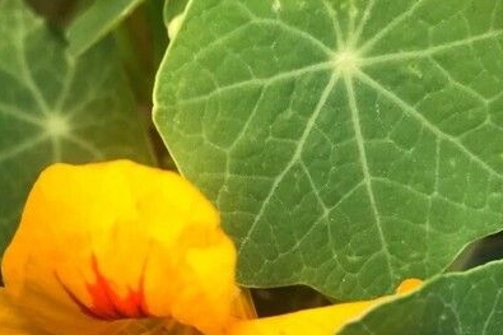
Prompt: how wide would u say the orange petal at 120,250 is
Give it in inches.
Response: 1.0

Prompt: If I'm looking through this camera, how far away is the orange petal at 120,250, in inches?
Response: 7.0

